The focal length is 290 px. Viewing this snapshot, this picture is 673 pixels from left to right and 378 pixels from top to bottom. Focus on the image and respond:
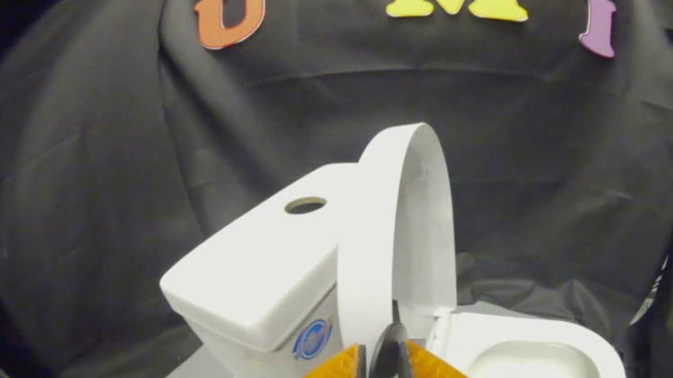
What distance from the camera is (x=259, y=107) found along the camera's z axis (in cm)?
90.0

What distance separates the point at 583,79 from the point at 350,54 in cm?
69.6

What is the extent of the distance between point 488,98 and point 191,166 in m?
0.992

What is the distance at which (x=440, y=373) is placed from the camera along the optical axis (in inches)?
3.65

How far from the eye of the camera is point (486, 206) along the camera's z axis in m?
0.861

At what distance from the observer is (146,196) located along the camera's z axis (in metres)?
0.827

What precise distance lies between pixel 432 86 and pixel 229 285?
2.526ft

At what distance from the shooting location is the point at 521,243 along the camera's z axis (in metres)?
0.868

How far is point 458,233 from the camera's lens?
93.6 cm

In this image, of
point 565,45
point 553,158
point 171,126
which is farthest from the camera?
point 171,126

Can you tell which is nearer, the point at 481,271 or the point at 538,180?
the point at 538,180

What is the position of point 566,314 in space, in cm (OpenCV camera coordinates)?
(88.4, 53.1, 75.4)

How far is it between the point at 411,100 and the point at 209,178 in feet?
2.430

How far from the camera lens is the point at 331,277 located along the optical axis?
9.00 inches

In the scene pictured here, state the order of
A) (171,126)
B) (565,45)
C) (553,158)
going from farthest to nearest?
(171,126), (553,158), (565,45)

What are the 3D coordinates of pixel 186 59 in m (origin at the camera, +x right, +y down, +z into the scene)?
(-0.544, -0.541, 0.815)

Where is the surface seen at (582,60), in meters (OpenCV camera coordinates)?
(0.671, -0.487, 0.524)

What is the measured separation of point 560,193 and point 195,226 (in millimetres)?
1305

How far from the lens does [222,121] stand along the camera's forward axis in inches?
35.75

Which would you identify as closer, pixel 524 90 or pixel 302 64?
pixel 524 90

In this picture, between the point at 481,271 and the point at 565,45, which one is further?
the point at 481,271

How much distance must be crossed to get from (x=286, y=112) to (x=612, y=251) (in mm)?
1261

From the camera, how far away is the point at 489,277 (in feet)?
3.210
